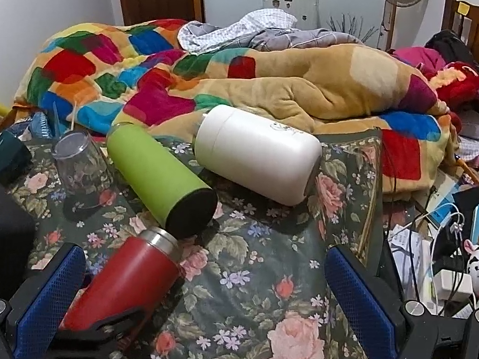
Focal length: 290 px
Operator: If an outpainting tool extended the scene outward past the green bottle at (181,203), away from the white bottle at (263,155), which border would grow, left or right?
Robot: Left
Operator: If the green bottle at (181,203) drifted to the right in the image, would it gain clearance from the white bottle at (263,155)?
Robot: No
